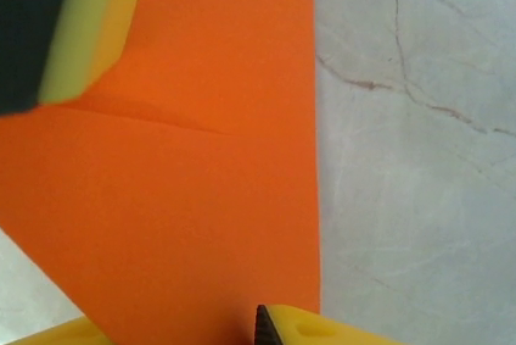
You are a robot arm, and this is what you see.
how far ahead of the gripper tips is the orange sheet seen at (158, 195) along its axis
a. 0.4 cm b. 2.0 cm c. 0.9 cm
b.
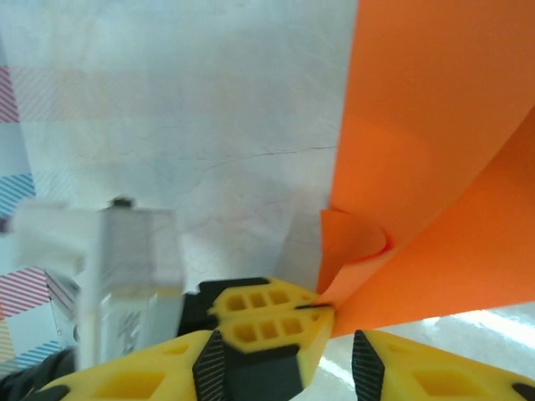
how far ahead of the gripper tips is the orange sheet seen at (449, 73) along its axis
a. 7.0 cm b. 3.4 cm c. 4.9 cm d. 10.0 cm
a.
